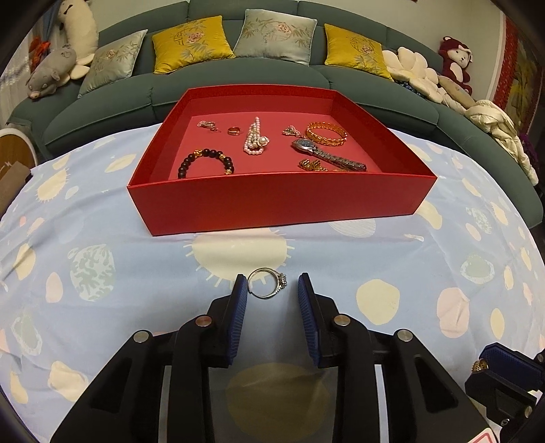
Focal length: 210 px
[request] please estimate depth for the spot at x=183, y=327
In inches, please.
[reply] I'd say 2.8 in.
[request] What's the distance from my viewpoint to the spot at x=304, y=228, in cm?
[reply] That's 15.4 cm.
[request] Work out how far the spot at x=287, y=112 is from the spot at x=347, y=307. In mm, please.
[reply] ~299 mm
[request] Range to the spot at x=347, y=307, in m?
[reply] I'd say 0.119 m.
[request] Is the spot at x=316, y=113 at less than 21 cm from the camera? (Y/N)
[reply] N
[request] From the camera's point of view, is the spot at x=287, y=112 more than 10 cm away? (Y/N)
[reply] Y
